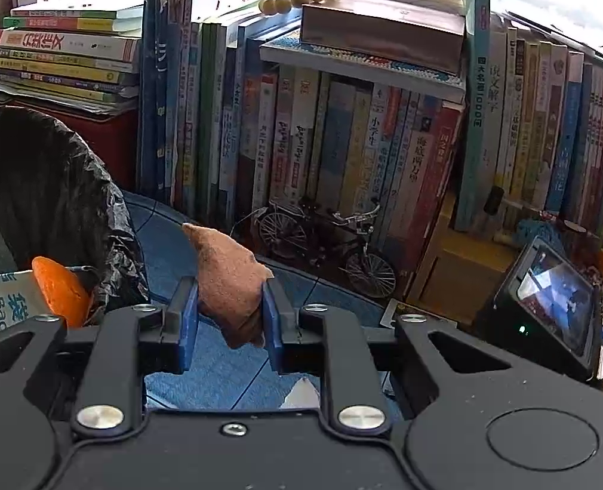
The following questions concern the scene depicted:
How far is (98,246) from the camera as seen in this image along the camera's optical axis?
190mm

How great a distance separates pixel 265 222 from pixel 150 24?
254 millimetres

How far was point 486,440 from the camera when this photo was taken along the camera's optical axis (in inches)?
2.30

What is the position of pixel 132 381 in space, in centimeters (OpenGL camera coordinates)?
(-2.8, -2.4, -7.0)

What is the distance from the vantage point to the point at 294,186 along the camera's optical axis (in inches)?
19.62

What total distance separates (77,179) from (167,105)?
10.81 inches

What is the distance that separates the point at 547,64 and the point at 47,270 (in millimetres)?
433

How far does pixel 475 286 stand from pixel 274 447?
43.2cm

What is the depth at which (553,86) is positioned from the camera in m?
0.36

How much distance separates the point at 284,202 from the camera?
48.7 centimetres

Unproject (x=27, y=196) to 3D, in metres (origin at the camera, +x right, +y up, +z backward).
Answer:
(-0.174, 0.027, -0.246)

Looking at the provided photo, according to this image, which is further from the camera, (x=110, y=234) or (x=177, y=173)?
(x=177, y=173)

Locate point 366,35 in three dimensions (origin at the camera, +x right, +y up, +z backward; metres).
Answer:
(0.068, 0.196, -0.390)

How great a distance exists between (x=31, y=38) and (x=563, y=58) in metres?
0.63

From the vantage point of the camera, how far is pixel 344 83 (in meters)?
0.44

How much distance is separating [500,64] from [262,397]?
1.248 feet

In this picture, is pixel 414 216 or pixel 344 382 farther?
pixel 414 216

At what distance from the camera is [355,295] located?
494 mm

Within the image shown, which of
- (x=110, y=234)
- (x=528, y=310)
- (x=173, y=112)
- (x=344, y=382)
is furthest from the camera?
(x=173, y=112)

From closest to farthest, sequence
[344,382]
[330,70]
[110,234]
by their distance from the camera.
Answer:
[344,382], [110,234], [330,70]

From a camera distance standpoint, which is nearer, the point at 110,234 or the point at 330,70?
the point at 110,234

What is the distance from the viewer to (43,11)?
447 mm

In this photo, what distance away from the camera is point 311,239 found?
49.4 centimetres
